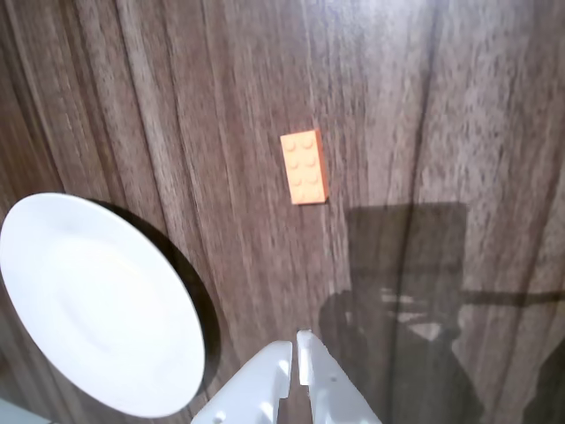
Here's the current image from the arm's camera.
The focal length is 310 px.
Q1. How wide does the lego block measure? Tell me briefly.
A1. My estimate is 1.9 cm.

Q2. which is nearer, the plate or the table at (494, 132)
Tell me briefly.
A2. It's the table.

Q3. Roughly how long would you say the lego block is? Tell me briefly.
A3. Estimated 3.5 cm.

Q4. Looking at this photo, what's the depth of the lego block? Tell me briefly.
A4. Maybe 15.1 cm.

